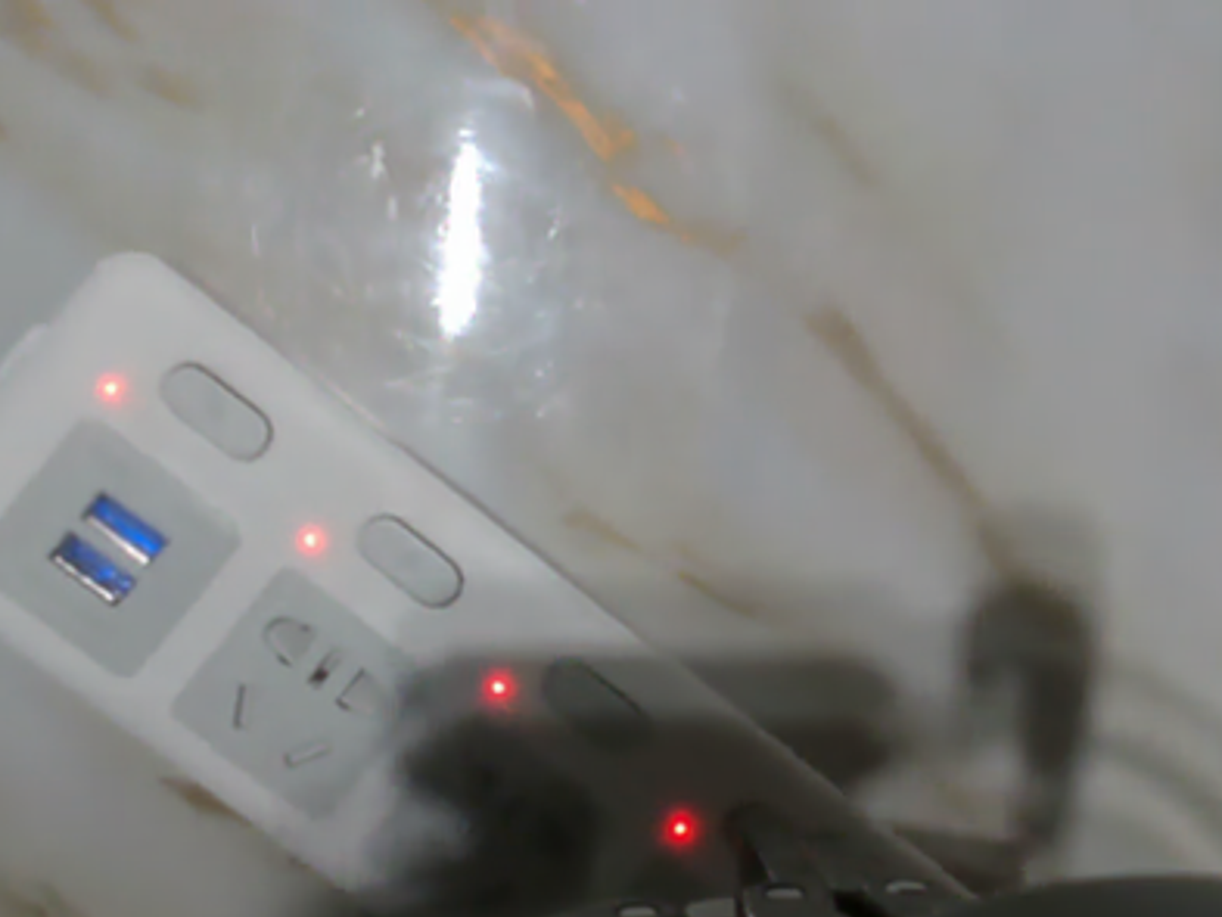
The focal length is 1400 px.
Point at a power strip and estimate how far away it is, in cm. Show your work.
Position in the image: (175, 517)
Opposite edges: (249, 817), (483, 514)
Span in the image = √((483 − 249)² + (817 − 514)²) = 383 px
Physical span ≈ 6.8 cm
Distance = focal length × physical span ÷ span in the image = 1400 × 6.8 ÷ 383 = 24.9 cm
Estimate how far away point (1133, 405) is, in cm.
28.7
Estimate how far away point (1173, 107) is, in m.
0.28
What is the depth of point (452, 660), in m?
0.25
